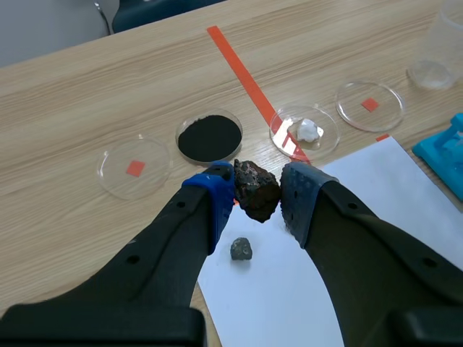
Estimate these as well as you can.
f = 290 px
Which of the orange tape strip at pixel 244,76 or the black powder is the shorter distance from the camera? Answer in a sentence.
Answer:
In the depth comparison of the orange tape strip at pixel 244,76 and the black powder, the closer one is the black powder.
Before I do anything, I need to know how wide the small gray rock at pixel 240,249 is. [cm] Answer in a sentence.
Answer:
The true width of the small gray rock at pixel 240,249 is 2.0 centimetres.
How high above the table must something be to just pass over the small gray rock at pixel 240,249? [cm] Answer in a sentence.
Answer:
The top of the small gray rock at pixel 240,249 is 1.9 centimetres above the table.
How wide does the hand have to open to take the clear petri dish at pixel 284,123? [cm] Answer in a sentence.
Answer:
The clear petri dish at pixel 284,123 has a width of 9.2 centimetres.
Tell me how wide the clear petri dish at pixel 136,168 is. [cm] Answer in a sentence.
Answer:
The clear petri dish at pixel 136,168 has a width of 9.2 centimetres.
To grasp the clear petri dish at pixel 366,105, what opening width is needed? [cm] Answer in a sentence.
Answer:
The clear petri dish at pixel 366,105 is approximately 9.2 centimetres in width.
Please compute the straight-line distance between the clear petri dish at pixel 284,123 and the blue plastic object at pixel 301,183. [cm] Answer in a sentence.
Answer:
A string stretched from the clear petri dish at pixel 284,123 to the blue plastic object at pixel 301,183 would measure 27.2 centimetres.
